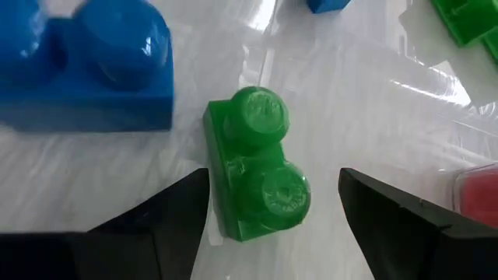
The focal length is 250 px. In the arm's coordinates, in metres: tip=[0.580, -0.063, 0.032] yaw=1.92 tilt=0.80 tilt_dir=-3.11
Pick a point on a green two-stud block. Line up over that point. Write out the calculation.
Green two-stud block: pixel (255, 162)
Spot straight below the gripper: (271, 182)
Gap right in the image ≈ -0.009 m
Gap up in the image ≈ 0.007 m
Image right, in the arm's axes = (cos(yaw), sin(yaw)) = (cos(1.92), sin(1.92)) = (-0.342, 0.940)
Image up, in the arm's axes = (-sin(yaw), cos(yaw)) = (-0.940, -0.342)
Move = gap right × image right + gap up × image up = -0.009 × (-0.342, 0.940) + 0.007 × (-0.940, -0.342) = (-0.004, -0.011) m
New position = tip + move = (0.580, -0.063) + (-0.004, -0.011) = (0.576, -0.074) m
Length of the move = √((-0.004)² + (-0.011)²) = 0.012 m
Lined up before moving (within 0.02 m)? 0.012 < 0.02, so yes
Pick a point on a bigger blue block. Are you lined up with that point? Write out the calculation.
Bigger blue block: pixel (85, 74)
Spot straight below the gripper: (271, 182)
Gap right in the image ≈ -0.073 m
Gap up in the image ≈ 0.027 m
Image right, in the arm's axes = (cos(yaw), sin(yaw)) = (cos(1.92), sin(1.92)) = (-0.342, 0.940)
Image up, in the arm's axes = (-sin(yaw), cos(yaw)) = (-0.940, -0.342)
Move = gap right × image right + gap up × image up = -0.073 × (-0.342, 0.940) + 0.027 × (-0.940, -0.342) = (0.000, -0.078) m
New position = tip + move = (0.580, -0.063) + (0.000, -0.078) = (0.580, -0.141) m
Length of the move = √(0.000² + (-0.078)²) = 0.078 m
Lined up (within 0.02 m)? 0.078 ≥ 0.02, so no
